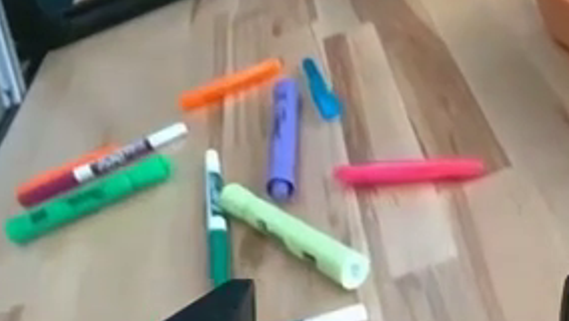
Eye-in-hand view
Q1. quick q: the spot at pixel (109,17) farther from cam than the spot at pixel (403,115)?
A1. Yes

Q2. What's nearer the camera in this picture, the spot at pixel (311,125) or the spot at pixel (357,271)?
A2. The spot at pixel (357,271)

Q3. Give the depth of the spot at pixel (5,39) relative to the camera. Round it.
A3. 75 centimetres

